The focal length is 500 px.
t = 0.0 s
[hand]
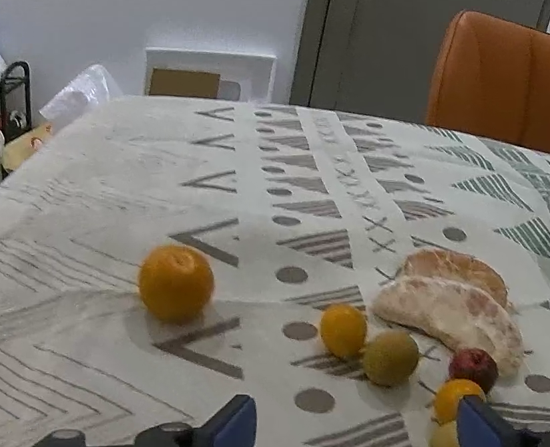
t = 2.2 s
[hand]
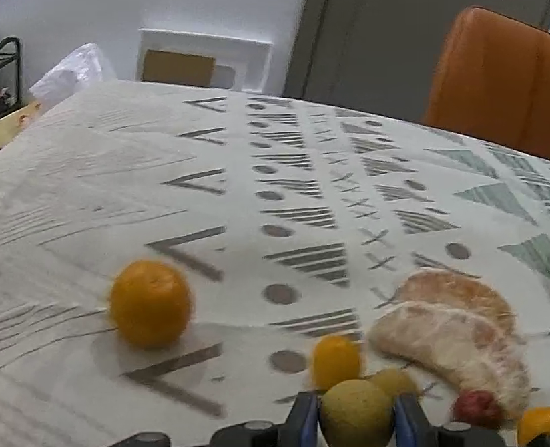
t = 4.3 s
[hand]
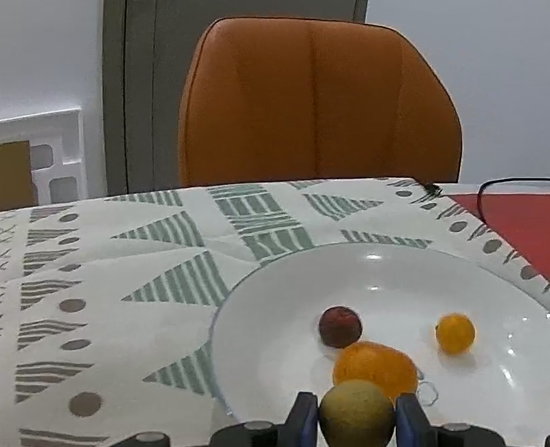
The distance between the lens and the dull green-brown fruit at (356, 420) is 13cm.
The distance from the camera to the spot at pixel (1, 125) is 144cm.
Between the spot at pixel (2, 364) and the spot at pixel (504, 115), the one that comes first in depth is the spot at pixel (2, 364).
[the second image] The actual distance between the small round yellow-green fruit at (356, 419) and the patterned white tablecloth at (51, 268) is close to 19cm.
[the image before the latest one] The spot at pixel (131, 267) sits 22cm from the camera.
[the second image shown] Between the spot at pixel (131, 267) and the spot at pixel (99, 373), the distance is 5cm.
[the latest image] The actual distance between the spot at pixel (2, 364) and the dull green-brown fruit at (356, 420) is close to 24cm.
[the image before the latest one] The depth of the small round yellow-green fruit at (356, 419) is 13cm.
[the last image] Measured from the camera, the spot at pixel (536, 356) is 26cm away.
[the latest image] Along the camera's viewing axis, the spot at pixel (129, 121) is 161cm out.
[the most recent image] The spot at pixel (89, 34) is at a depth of 145cm.
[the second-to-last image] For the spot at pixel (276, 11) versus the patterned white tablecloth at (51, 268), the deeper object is the spot at pixel (276, 11).
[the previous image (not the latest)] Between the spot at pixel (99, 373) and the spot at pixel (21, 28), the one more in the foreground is the spot at pixel (99, 373).
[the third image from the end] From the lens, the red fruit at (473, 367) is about 22cm away.
